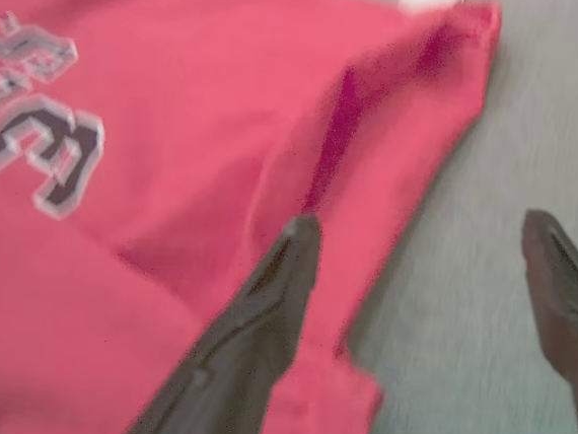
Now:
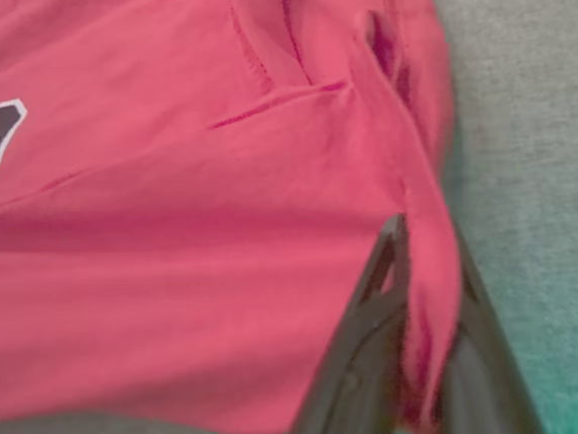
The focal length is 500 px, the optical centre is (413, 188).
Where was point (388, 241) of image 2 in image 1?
on the gripper
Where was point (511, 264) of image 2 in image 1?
out of view
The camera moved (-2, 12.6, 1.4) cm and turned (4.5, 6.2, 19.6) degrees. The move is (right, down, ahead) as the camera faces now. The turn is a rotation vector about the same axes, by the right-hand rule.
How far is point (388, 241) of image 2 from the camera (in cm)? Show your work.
Same point in image 1: it moves with the camera, so can't triangulate
Depth by eye ≈ 9.2 cm
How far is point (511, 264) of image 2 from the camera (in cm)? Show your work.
Same point in image 1: out of view, so can't triangulate
Depth by eye ≈ 10.7 cm
